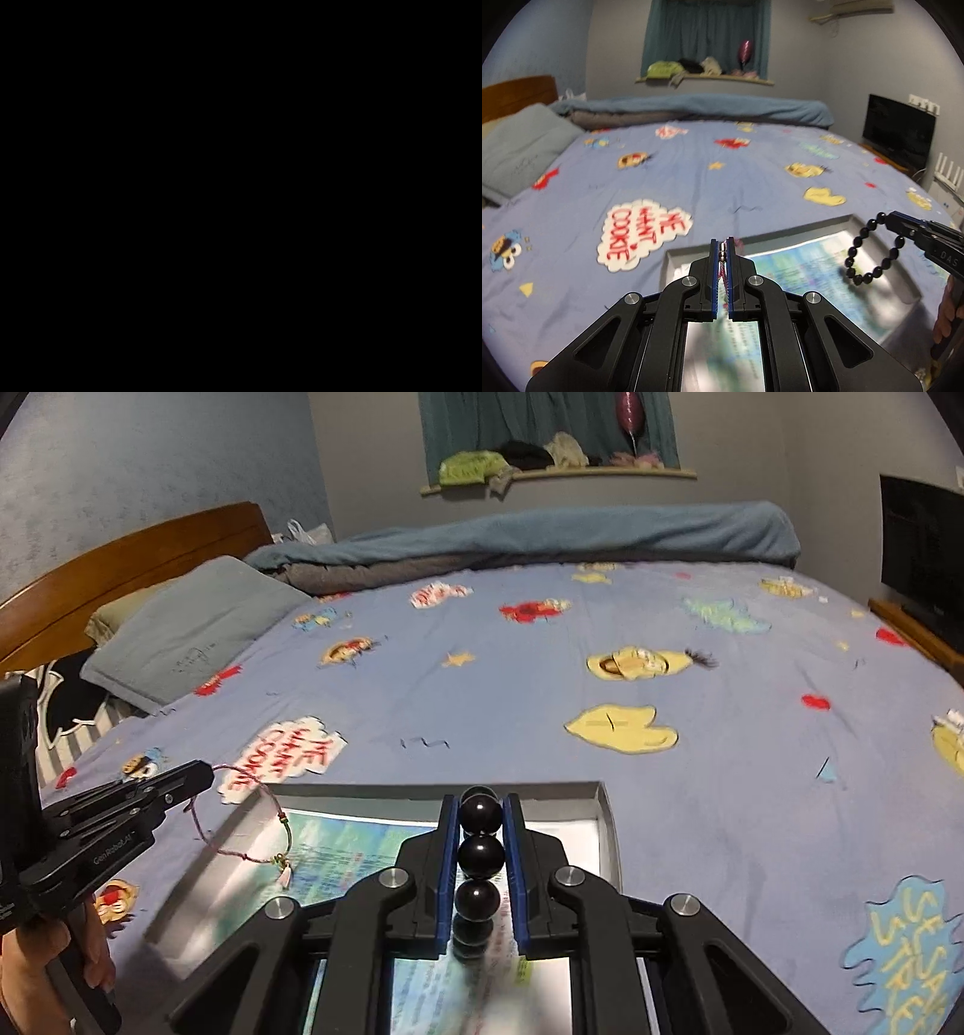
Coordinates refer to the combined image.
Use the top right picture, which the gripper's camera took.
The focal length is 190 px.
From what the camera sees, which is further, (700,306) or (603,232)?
(603,232)

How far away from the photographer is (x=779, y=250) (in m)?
0.24

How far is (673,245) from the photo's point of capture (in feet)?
0.81

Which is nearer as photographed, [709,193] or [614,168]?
[709,193]

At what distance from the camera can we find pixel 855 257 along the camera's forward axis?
22.0cm

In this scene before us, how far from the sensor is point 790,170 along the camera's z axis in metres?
0.47

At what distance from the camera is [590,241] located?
0.757 ft

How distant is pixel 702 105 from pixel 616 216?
846 millimetres

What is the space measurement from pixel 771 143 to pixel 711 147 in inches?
9.50

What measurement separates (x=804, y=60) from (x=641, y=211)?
8.553 ft

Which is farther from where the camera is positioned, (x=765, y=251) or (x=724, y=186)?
(x=724, y=186)

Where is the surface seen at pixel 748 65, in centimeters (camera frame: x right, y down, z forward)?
(36.6, -190.8, 213.8)

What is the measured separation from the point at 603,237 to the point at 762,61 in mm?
2396

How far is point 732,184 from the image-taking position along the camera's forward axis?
0.40m

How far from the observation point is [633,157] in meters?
0.51

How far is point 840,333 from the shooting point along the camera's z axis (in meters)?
0.04

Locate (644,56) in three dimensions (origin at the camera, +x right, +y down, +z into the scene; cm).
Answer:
(-86.7, -158.5, 146.2)
